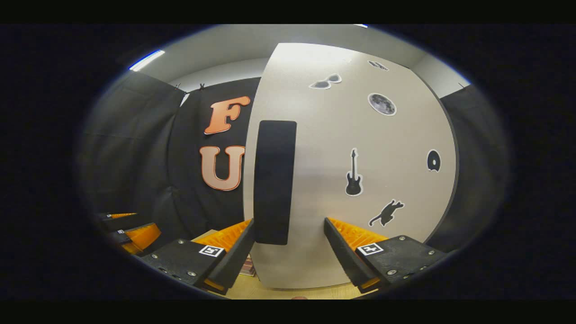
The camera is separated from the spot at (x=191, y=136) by 24.5 inches.
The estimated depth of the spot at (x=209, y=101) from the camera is 25.4 inches.
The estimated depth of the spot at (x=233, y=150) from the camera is 25.7 inches.
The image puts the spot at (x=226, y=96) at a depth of 26.1 inches.
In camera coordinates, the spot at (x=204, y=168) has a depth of 25.0 inches.
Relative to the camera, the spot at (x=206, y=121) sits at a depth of 25.6 inches.
